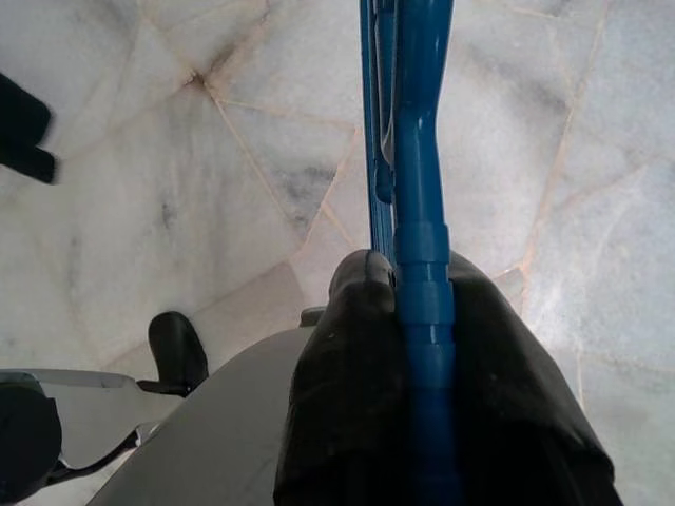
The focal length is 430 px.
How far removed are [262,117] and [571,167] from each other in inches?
17.16

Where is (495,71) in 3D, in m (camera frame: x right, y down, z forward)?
(0.219, -0.246, 0.588)

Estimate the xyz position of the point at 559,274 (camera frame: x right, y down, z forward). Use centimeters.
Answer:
(30.1, 3.5, 57.6)

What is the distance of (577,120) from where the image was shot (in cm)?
58.1

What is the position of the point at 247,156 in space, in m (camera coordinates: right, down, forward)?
(-0.129, -0.133, 0.615)

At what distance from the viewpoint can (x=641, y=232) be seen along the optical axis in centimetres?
56.8

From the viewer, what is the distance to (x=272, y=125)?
612mm

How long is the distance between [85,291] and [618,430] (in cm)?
76.9

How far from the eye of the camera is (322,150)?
1.980 ft

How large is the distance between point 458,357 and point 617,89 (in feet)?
2.206

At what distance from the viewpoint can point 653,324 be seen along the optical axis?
0.560 m

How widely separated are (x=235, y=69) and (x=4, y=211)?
1.368ft

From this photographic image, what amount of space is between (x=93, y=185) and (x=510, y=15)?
650mm

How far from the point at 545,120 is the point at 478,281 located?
604 millimetres

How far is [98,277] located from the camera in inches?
25.01

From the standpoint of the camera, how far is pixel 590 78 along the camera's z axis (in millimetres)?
579

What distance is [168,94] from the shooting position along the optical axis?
24.77 inches

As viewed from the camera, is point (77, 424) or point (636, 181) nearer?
point (77, 424)

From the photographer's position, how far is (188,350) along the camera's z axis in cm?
57.9

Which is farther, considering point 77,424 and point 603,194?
point 603,194
